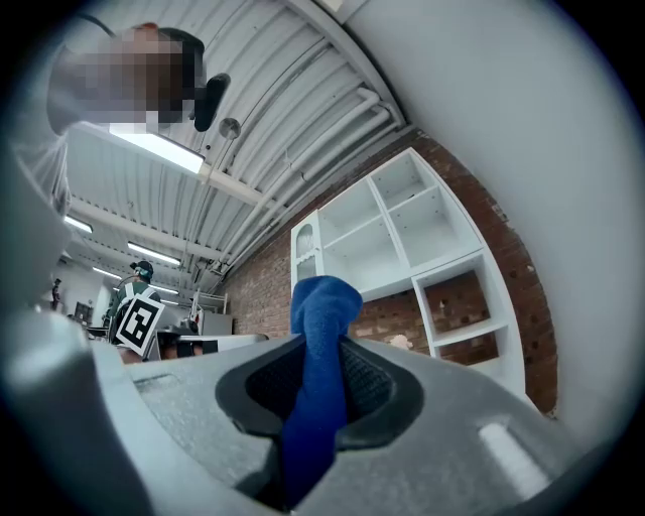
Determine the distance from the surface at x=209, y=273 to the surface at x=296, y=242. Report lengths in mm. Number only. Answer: 3254
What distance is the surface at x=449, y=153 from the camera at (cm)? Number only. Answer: 77.7
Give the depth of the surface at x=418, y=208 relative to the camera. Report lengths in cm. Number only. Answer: 64.9
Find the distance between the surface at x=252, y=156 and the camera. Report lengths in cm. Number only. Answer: 146.6
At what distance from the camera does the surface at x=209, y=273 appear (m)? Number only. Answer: 3.095
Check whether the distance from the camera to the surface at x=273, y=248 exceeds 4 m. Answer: no
